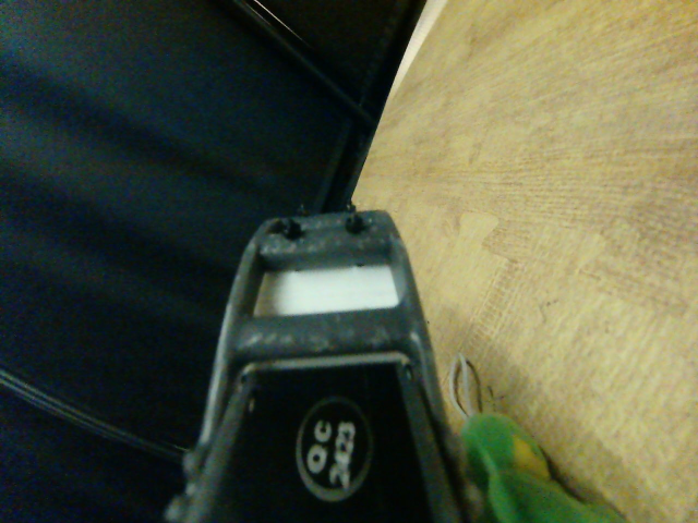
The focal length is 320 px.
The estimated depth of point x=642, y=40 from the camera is 144 mm.
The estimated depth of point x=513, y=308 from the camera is 161 mm.
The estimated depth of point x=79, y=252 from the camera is 680 mm.
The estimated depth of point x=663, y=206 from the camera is 111 mm.
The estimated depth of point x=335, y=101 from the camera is 782 mm.
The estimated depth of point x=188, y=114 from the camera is 712 mm.
